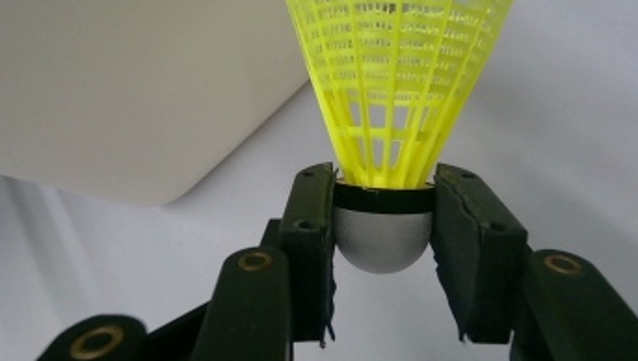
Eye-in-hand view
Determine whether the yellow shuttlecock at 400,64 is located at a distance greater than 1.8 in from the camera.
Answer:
yes
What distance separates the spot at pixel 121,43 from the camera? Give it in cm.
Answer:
The spot at pixel 121,43 sits about 13.0 cm away.
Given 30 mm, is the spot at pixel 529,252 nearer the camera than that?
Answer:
no
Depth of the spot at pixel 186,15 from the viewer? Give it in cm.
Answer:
It's 13.6 cm away.
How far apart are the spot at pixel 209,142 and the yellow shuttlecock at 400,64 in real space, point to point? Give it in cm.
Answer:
Roughly 13.3 cm in a straight line.
